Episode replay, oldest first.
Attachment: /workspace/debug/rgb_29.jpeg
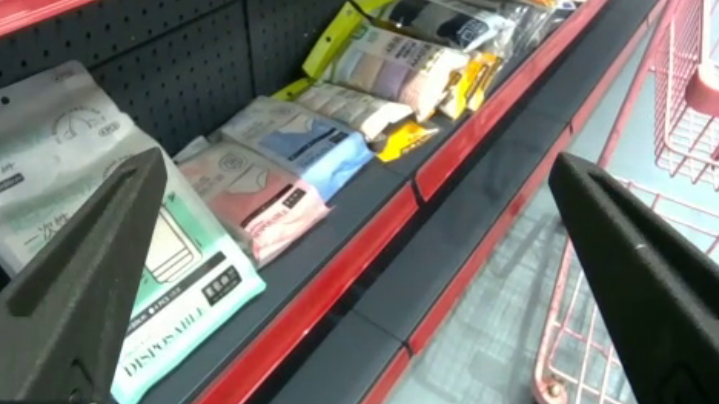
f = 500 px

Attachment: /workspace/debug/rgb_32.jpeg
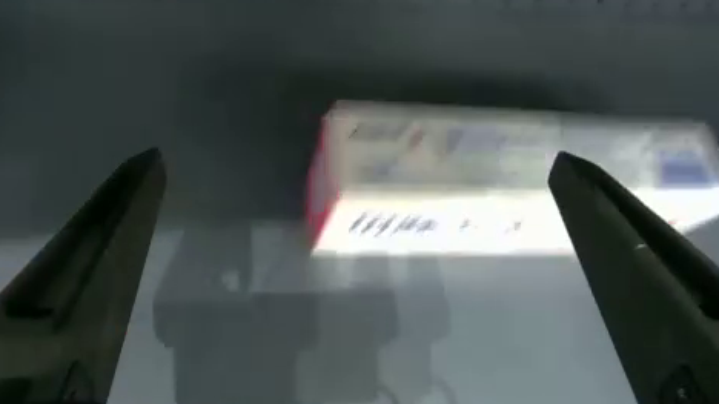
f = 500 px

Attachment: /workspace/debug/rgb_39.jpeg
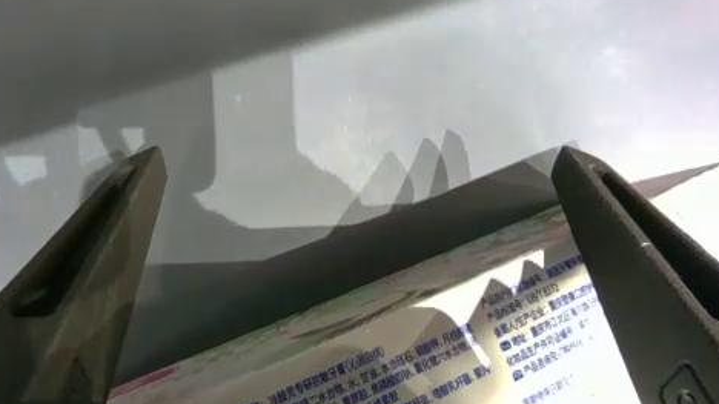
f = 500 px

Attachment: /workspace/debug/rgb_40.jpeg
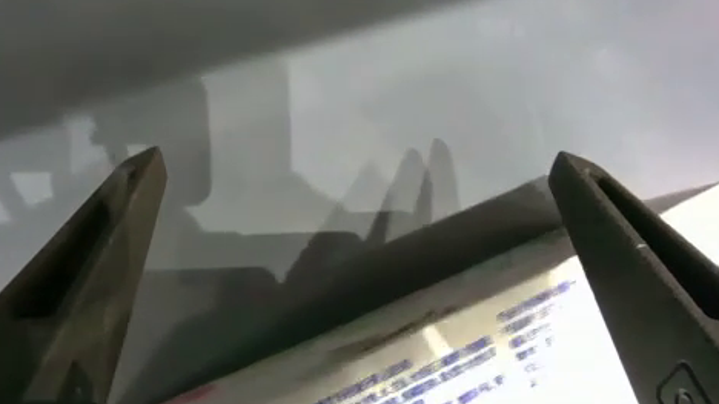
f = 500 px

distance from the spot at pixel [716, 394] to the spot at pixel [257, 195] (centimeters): 12.3
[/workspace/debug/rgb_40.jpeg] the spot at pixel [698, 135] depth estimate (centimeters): 21.8
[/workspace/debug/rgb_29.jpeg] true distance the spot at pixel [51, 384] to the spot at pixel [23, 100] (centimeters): 54.1
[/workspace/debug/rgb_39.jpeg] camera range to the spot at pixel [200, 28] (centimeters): 16.1
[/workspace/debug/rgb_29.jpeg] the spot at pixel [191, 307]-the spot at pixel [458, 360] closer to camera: spot at pixel [191, 307]
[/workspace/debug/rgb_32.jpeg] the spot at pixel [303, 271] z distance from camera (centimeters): 24.3
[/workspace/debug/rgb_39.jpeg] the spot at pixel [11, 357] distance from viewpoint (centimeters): 6.9
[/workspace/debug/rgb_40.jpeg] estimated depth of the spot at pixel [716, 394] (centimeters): 7.9
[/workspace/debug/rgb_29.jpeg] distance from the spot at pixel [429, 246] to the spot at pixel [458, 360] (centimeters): 23.7
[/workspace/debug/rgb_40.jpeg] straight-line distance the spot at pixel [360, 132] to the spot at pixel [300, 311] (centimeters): 6.4
